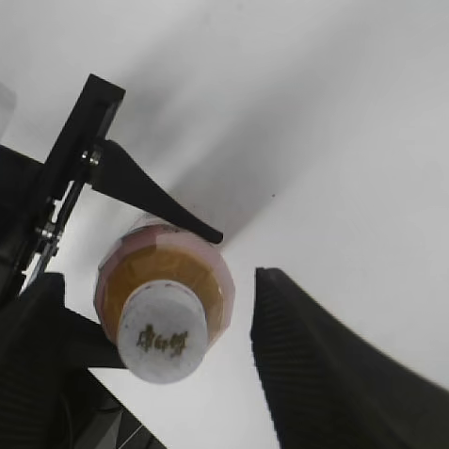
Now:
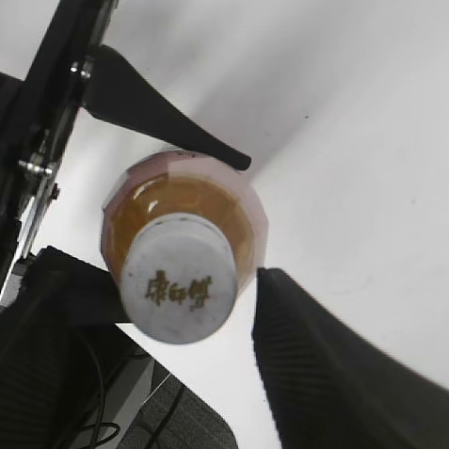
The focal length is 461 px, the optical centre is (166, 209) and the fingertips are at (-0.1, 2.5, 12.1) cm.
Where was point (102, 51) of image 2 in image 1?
[108, 143]
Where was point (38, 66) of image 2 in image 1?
[55, 152]
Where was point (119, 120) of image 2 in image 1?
[118, 198]
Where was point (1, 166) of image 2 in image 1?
[23, 232]
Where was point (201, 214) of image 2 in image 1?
[182, 281]
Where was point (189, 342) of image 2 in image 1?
[168, 382]
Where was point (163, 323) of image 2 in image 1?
[148, 366]
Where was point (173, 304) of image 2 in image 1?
[157, 351]
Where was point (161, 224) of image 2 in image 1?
[150, 288]
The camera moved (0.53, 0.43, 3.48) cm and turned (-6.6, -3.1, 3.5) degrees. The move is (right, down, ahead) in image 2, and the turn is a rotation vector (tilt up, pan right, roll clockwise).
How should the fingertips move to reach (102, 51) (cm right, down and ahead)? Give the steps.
In image 1: (108, 143)
Lens distortion: small
With the camera's turn undone = (108, 143) rotated by (6.6, 3.1, -3.5) degrees = (127, 91)
Parallax in y = 91 − 51 = 40 px
Pixels from centre = 91 − 209 = -118 px
Depth = (focal length × move down − pixels from centre × move ahead) ÷ parallax = (461 × 0.43 − (-118) × 3.48) ÷ 40 = (198.23 − (-410.64)) ÷ 40 = 608.87 ÷ 40 = 15.2 cm
Right of the camera = (x − centre x) × depth ÷ focal length = (102 − 166) × 15.2 ÷ 461 = -2.1 cm
Down from the camera = (y − centre y) × depth ÷ focal length = (51 − 209) × 15.2 ÷ 461 = -5.2 cm
From the fingertips = (right, down, depth) − fingertips = (-2.1, -5.2, 15.2) − (-0.1, 2.5, 12.1) = (-2.0, -7.7, 3.1) cm
Would closing now pinch that exact spot? no
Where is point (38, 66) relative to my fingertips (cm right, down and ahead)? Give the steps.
In image 1: (55, 152)
Lens distortion: small
With the camera's turn undone = (55, 152) rotated by (6.6, 3.1, -3.5) degrees = (74, 104)
Parallax in y = 104 − 66 = 38 px
Pixels from centre = 104 − 209 = -105 px
Depth = (focal length × move down − pixels from centre × move ahead) ÷ parallax = (461 × 0.43 − (-105) × 3.48) ÷ 38 = (198.23 − (-365.4)) ÷ 38 = 563.63 ÷ 38 = 14.8 cm
Right of the camera = (x − centre x) × depth ÷ focal length = (38 − 166) × 14.8 ÷ 461 = -4.1 cm
Down from the camera = (y − centre y) × depth ÷ focal length = (66 − 209) × 14.8 ÷ 461 = -4.6 cm
From the fingertips = (right, down, depth) − fingertips = (-4.1, -4.6, 14.8) − (-0.1, 2.5, 12.1) = (-4.0, -7.1, 2.7) cm
Would closing now pinch that exact spot? no
